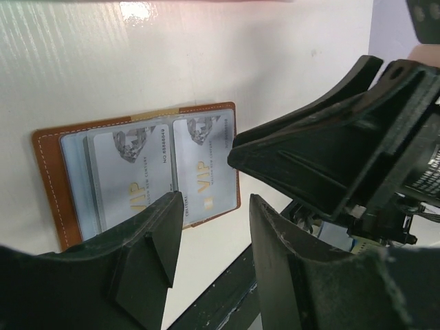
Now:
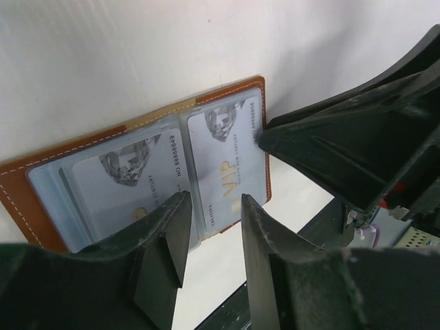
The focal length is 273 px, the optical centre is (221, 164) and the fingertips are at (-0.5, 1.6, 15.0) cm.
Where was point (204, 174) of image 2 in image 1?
[183, 168]
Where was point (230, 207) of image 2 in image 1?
[203, 204]
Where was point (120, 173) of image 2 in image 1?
[124, 150]
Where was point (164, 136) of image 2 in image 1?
[157, 128]
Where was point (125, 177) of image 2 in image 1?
[127, 153]
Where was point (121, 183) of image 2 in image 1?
[124, 158]
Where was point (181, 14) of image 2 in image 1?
[170, 47]
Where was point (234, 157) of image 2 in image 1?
[209, 160]
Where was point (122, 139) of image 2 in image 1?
[128, 125]
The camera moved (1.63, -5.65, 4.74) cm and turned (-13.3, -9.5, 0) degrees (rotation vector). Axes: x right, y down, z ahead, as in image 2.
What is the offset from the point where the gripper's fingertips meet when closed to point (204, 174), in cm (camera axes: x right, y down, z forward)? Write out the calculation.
In image 1: (183, 168)
Lens distortion: small
Corrected for the turn = (183, 168) rotated by (13.3, 9.5, 0) degrees = (228, 104)
Shift in y = 104 − 174 = -70 px
Pixels from centre = 104 − 164 = -60 px
Depth = (focal length × move down − pixels from centre × move ahead) / shift = (273 × (-5.65) − (-60) × 4.74) / (-70) = (-1542.45 − (-284.4)) / (-70) = -1258.05 / (-70) = 18.0 cm
Right of the camera = (x − centre x) × depth / focal length = (204 − 221) × 18.0 / 273 = -1.1 cm
Down from the camera = (y − centre y) × depth / focal length = (174 − 164) × 18.0 / 273 = 0.7 cm
Offset = (right, down, depth) − fingertips = (-1.1, 0.7, 18.0) − (-0.5, 1.6, 15.0) = (-0.6, -0.9, 3.0) cm
Is that point where the fingertips would close? no
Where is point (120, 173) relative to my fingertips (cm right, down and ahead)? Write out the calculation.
In image 1: (124, 150)
Lens distortion: small
Corrected for the turn = (124, 150) rotated by (13.3, 9.5, 0) degrees = (170, 86)
Shift in y = 86 − 173 = -87 px
Pixels from centre = 86 − 164 = -78 px
Depth = (focal length × move down − pixels from centre × move ahead) / shift = (273 × (-5.65) − (-78) × 4.74) / (-87) = (-1542.45 − (-369.72)) / (-87) = -1172.73 / (-87) = 13.5 cm
Right of the camera = (x − centre x) × depth / focal length = (120 − 221) × 13.5 / 273 = -5.0 cm
Down from the camera = (y − centre y) × depth / focal length = (173 − 164) × 13.5 / 273 = 0.4 cm
Offset = (right, down, depth) − fingertips = (-5.0, 0.4, 13.5) − (-0.5, 1.6, 15.0) = (-4.5, -1.2, -1.5) cm
Is that point where the fingertips would close? no
